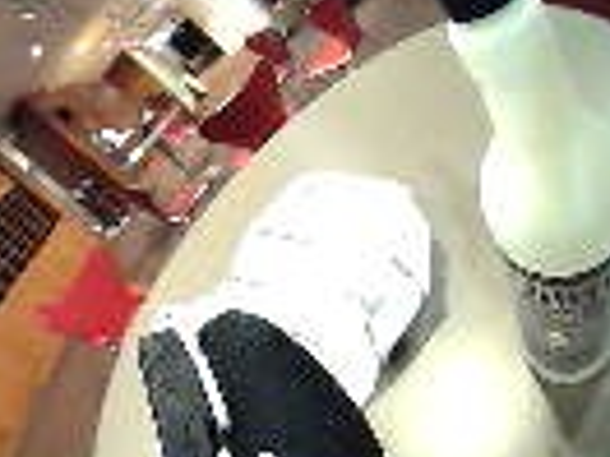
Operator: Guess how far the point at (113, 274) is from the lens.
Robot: Its depth is about 1469 mm.
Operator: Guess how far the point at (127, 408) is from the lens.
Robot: Its depth is about 442 mm.
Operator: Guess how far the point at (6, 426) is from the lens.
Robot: Its depth is about 1989 mm.
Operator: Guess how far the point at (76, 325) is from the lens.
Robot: Its depth is about 1250 mm.
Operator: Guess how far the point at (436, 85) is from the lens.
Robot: Its depth is about 600 mm.
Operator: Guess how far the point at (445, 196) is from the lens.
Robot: Its depth is about 438 mm.
